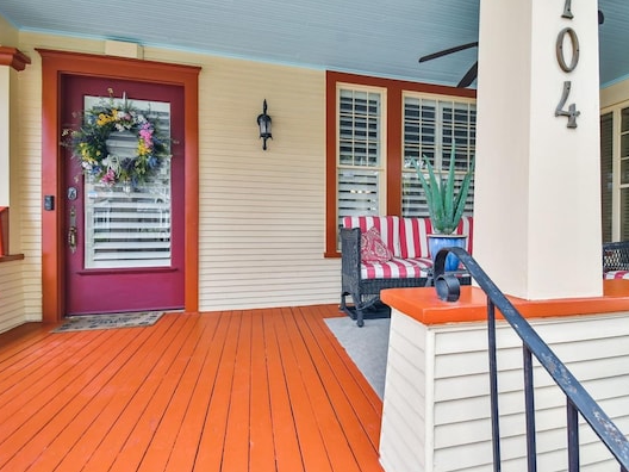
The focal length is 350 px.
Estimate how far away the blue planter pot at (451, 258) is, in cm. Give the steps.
Edge pixels: (428, 245), (466, 245)
Real span ≈ 20.8 cm
Span in the image = 466 − 428 = 38 px
Depth = focal length × real span ÷ span in the image = 350 × 20.8 ÷ 38 = 191.6 cm
